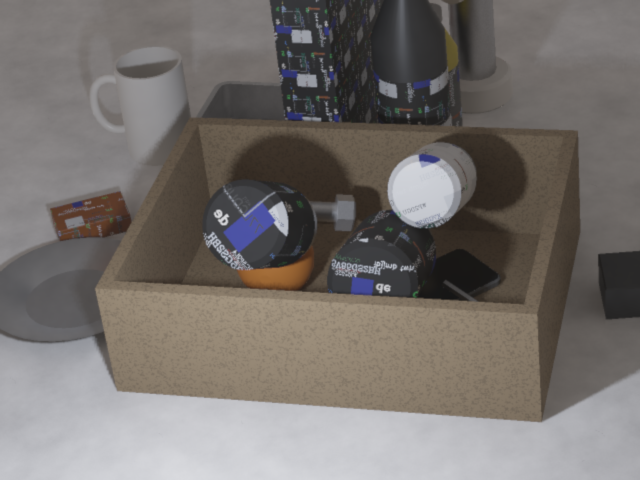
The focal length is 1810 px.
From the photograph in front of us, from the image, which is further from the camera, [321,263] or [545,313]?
[321,263]

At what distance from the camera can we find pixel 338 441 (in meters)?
1.612

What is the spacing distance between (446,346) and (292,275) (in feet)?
0.750

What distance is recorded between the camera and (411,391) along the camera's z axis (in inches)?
63.75

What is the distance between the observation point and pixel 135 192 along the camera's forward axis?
1.990 metres

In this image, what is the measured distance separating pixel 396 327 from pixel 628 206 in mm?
399

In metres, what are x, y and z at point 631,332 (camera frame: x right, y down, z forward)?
(0.292, 0.087, 1.698)

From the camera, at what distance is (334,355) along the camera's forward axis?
1.616m

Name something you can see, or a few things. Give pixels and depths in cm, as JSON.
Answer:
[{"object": "plate", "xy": [55, 290], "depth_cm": 184.3}, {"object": "mug", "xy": [147, 101], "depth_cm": 198.4}]

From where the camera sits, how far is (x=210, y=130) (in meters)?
1.860

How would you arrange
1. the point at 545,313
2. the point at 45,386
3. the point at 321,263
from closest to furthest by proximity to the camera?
the point at 545,313, the point at 45,386, the point at 321,263

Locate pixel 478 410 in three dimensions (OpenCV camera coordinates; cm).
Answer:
(14.1, 15.2, 161.4)

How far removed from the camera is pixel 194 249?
1867 mm

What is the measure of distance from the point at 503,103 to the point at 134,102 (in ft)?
1.369

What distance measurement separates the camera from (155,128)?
6.574 ft

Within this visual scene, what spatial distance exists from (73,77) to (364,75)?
18.25 inches

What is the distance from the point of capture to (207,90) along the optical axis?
2.162 m

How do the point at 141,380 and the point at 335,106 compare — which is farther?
the point at 335,106
